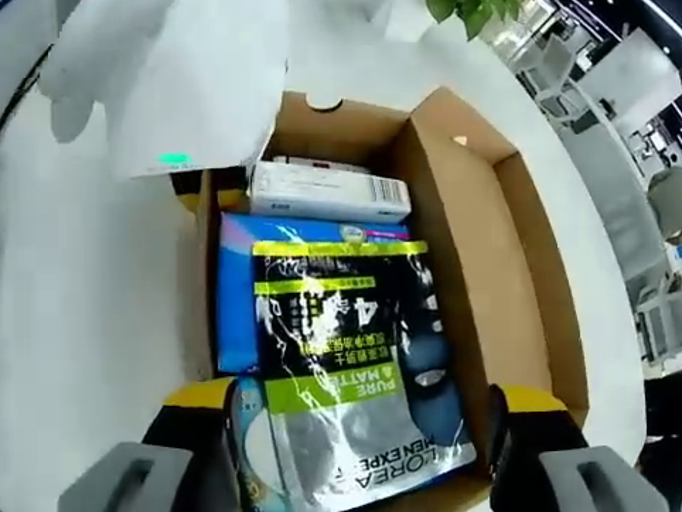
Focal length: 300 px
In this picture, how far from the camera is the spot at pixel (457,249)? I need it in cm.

18.3 centimetres

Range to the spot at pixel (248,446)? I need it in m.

0.127 metres

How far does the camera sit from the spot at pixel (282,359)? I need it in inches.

5.9 inches

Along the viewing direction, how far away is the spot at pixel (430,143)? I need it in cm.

22.1 centimetres

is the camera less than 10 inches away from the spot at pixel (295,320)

Yes

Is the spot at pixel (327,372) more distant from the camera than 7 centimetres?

Yes

